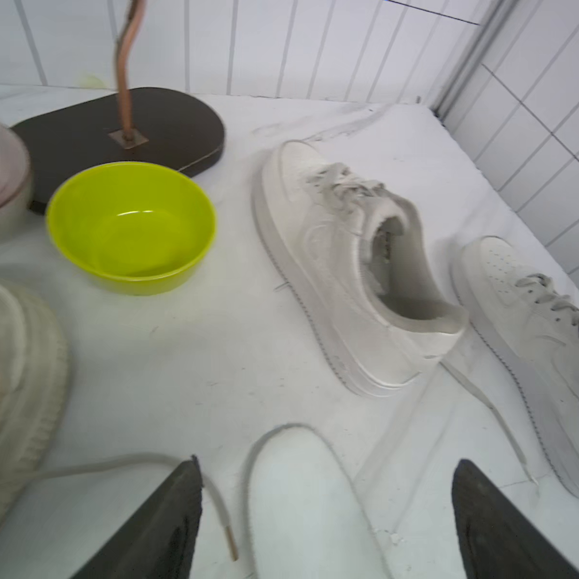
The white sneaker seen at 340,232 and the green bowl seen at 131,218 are 18.4 cm apart.
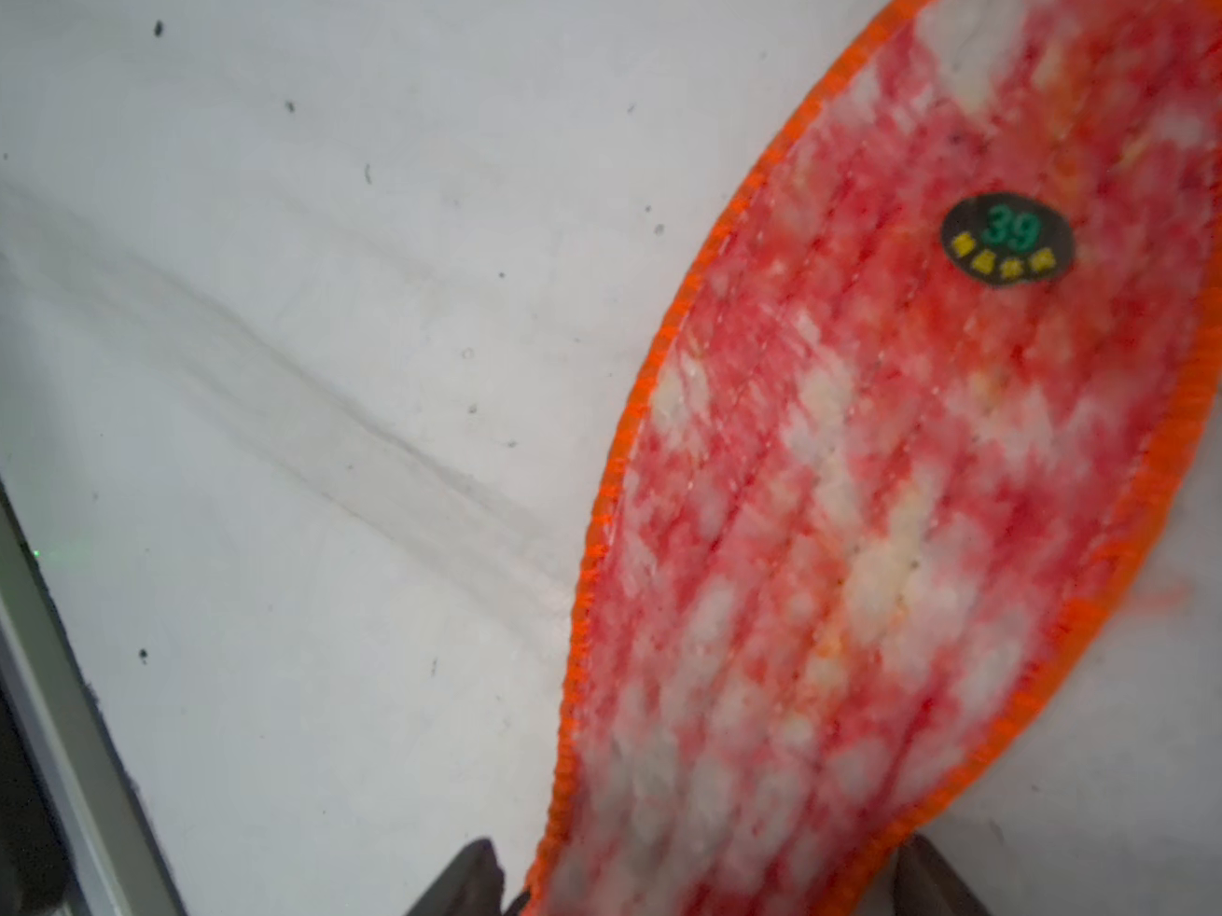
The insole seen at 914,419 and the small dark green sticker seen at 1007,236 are 2.6 cm apart.
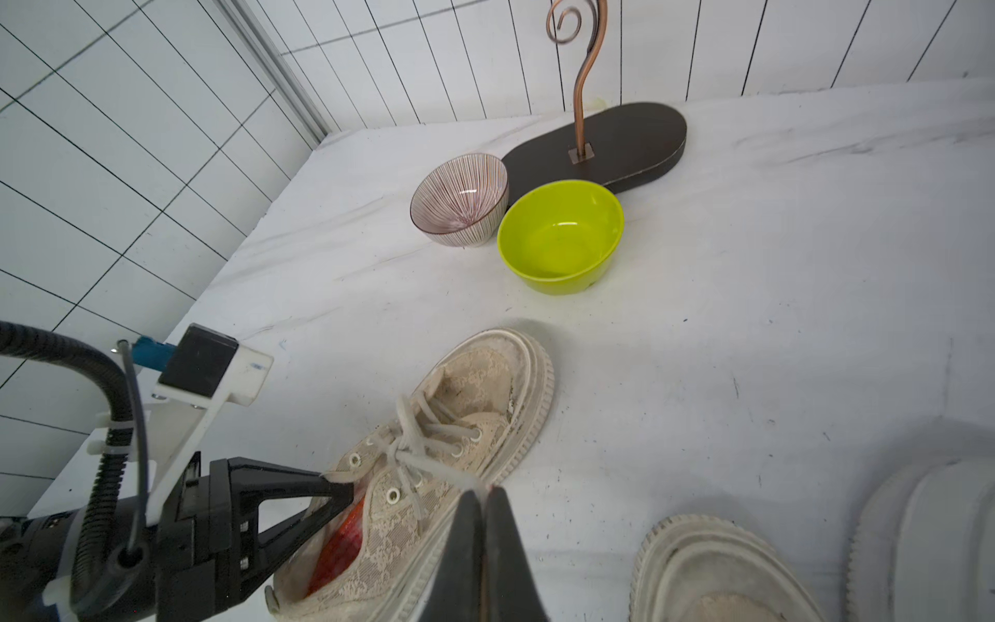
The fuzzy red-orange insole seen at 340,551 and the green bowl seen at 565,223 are 32.5 cm apart.
